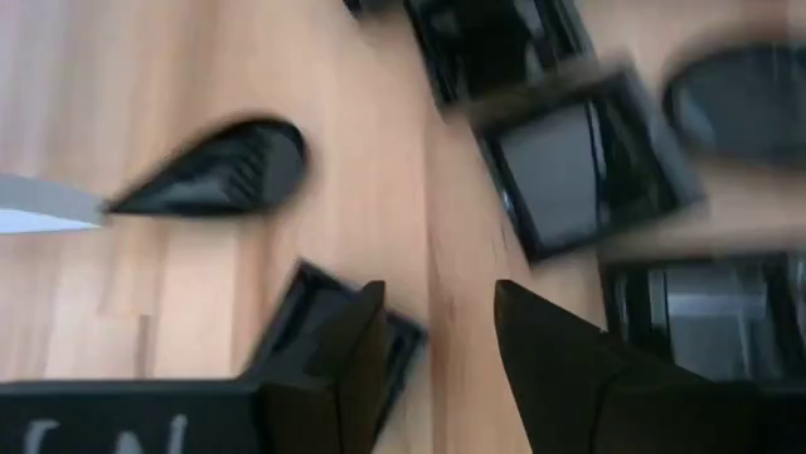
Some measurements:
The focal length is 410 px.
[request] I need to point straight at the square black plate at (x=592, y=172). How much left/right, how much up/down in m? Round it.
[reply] right: 0.06 metres and up: 0.03 metres
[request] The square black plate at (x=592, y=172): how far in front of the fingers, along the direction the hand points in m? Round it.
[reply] about 0.05 metres
